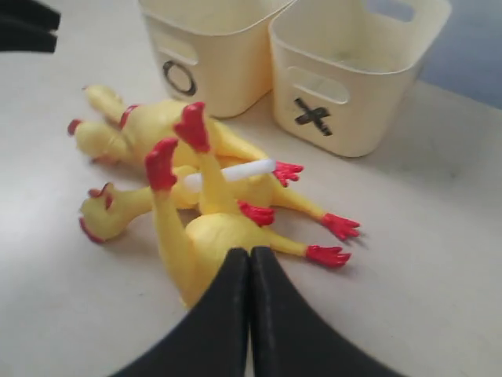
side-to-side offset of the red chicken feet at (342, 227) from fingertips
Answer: right by 10.8 centimetres
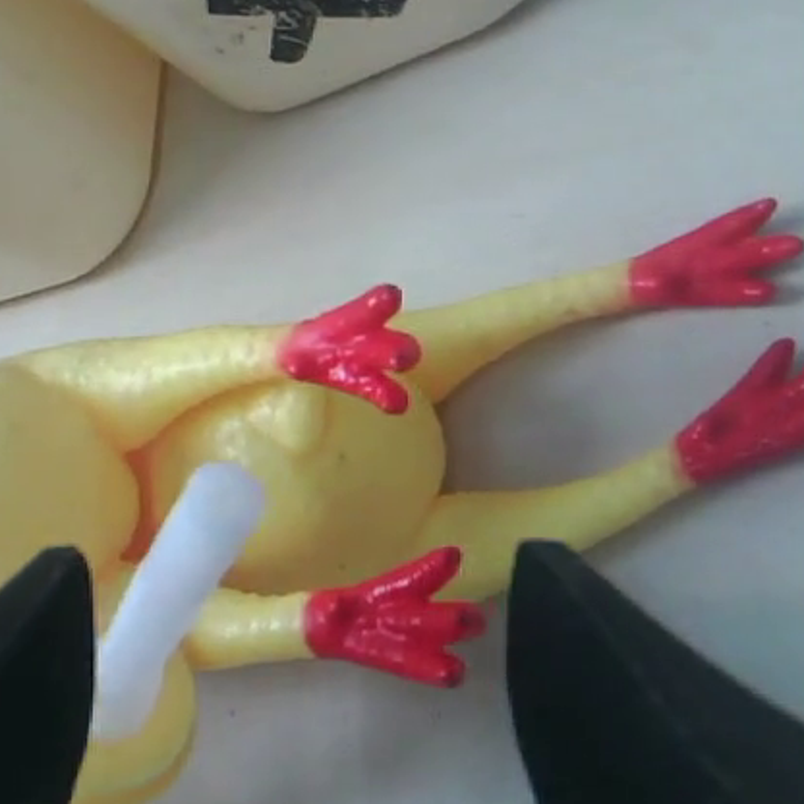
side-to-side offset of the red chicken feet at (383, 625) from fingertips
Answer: right by 1.8 centimetres
